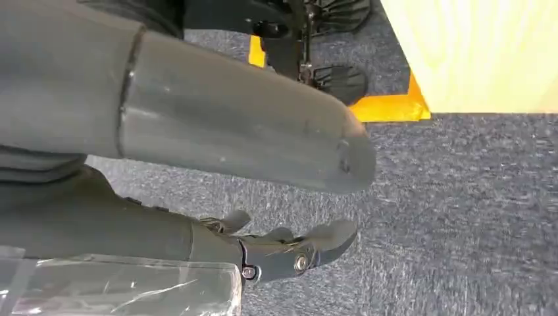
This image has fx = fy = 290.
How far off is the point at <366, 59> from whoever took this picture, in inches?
Approximately 26.9 in.
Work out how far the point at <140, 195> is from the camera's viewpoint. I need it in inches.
Approximately 43.5 in.
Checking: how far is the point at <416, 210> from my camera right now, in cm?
Approximately 60.0 cm.
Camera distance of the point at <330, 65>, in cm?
Approximately 72.9 cm.
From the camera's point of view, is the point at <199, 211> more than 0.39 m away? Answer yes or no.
Yes.
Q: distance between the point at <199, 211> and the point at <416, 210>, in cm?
Approximately 65.5 cm.
